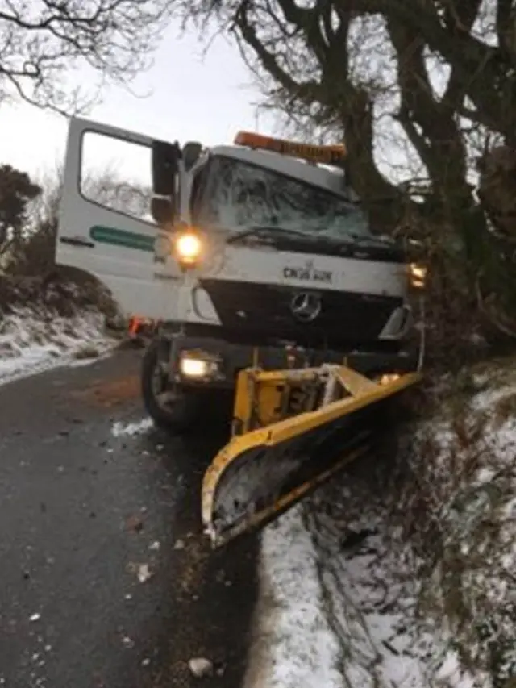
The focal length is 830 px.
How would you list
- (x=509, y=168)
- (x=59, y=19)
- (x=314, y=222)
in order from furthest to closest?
(x=59, y=19), (x=314, y=222), (x=509, y=168)

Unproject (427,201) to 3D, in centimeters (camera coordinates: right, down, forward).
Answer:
(138, -116, 673)

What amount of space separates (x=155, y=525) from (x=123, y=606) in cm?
119

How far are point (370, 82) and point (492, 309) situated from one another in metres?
4.76

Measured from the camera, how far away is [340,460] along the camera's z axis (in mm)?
5602

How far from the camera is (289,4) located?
1061 cm

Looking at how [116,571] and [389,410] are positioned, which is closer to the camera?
[116,571]

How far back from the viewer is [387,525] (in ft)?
17.4

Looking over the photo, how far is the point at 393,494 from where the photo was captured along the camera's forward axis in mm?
5609

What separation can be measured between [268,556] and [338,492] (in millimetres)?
1218

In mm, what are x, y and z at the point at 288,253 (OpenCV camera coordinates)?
(235, -702, 6434)

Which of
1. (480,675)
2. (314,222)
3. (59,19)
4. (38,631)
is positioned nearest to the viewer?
(480,675)

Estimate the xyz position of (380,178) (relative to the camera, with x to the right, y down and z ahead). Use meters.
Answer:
(1.10, -1.49, 7.48)

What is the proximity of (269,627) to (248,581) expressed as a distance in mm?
587

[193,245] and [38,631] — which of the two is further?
[193,245]

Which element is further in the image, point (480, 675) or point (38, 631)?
point (38, 631)

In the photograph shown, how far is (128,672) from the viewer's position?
145 inches

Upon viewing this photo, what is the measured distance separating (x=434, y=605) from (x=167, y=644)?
4.25ft

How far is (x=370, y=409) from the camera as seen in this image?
18.3 feet

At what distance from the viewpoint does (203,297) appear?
6344 millimetres

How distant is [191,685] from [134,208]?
14.3 feet

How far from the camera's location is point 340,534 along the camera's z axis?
17.6 ft

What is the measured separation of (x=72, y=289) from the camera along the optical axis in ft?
65.9
